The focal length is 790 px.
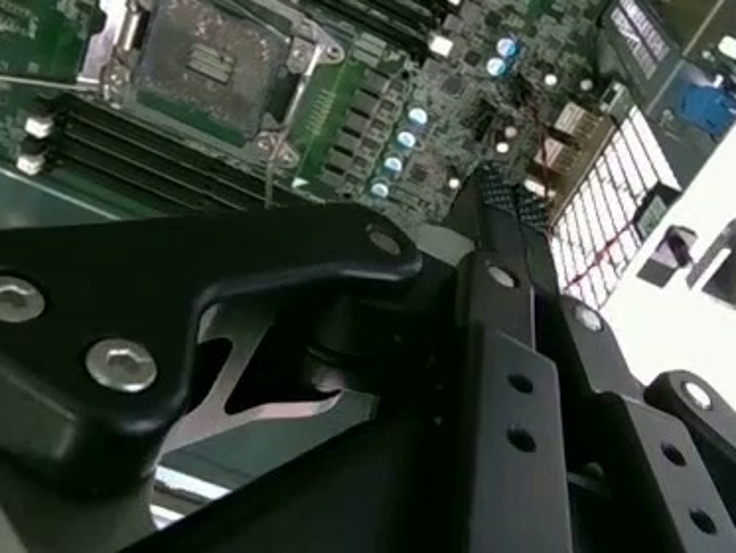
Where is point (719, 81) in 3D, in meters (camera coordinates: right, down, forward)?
(0.103, -0.057, 0.221)

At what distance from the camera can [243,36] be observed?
34.2 cm

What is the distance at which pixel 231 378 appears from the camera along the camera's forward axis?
10.1 cm

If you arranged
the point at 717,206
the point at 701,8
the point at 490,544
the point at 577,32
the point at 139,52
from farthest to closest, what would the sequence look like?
the point at 139,52
the point at 577,32
the point at 701,8
the point at 717,206
the point at 490,544

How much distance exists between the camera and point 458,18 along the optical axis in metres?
0.314

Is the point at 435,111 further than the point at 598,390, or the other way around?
the point at 435,111

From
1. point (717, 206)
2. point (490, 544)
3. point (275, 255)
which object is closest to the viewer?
point (490, 544)

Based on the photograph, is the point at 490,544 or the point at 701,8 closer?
the point at 490,544

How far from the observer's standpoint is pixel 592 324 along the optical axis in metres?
0.122

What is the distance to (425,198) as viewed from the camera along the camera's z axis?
0.376m

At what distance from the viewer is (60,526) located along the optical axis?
7.1cm

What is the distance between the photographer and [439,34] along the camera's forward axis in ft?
1.041

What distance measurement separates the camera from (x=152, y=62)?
1.156 ft

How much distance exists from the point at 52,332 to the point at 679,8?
8.93 inches

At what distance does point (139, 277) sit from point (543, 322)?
0.064 meters

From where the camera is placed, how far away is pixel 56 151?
37.7cm

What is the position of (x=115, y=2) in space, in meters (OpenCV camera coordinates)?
(-0.104, -0.114, 0.333)

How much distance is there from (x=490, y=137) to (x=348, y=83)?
0.224ft

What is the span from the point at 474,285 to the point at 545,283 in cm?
2.4

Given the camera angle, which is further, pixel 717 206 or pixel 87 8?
pixel 87 8

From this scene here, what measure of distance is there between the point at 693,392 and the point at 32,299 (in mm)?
90

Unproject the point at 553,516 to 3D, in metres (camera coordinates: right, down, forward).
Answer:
(0.018, 0.023, 0.073)

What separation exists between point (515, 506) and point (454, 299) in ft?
0.149
